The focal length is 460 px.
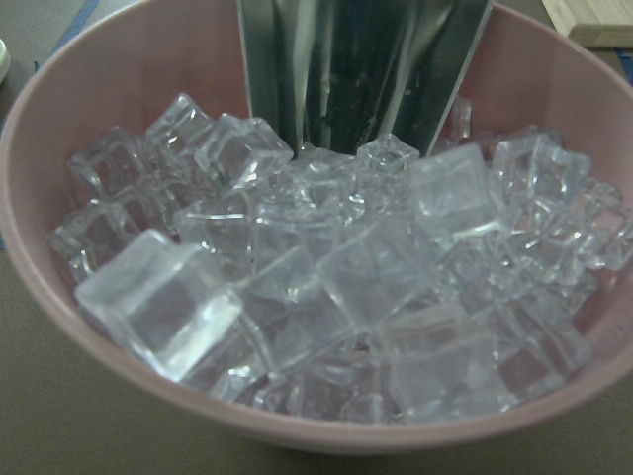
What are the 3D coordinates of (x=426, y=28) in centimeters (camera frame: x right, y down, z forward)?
(4.3, -8.3, 17.9)

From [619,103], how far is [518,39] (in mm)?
48

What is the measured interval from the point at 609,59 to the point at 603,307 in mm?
270

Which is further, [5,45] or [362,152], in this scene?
[5,45]

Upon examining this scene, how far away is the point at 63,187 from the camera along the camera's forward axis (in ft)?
0.50

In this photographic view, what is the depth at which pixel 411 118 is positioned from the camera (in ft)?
0.66

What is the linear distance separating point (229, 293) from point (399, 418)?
57mm

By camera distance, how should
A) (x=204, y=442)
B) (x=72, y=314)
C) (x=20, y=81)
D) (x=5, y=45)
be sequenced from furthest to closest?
(x=5, y=45)
(x=20, y=81)
(x=204, y=442)
(x=72, y=314)

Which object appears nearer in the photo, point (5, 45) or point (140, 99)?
point (140, 99)

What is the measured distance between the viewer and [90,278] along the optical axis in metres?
0.12

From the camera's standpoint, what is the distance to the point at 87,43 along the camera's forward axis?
16.2 cm

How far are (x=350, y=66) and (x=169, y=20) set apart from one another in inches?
2.96

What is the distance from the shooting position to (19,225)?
0.409 feet

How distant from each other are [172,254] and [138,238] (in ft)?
0.04

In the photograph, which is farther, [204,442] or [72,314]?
[204,442]

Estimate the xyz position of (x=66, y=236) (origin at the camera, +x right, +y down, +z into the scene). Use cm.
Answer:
(-7.6, -0.1, 14.0)

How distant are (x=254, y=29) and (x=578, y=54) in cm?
12.3

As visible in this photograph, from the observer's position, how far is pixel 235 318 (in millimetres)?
128

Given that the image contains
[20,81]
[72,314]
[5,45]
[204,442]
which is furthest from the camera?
[5,45]

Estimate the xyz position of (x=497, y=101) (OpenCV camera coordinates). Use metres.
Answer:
(0.079, -0.061, 0.201)

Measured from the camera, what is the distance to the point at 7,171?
13.1cm

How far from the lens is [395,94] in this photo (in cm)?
19.6

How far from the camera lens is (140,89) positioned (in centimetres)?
18.4
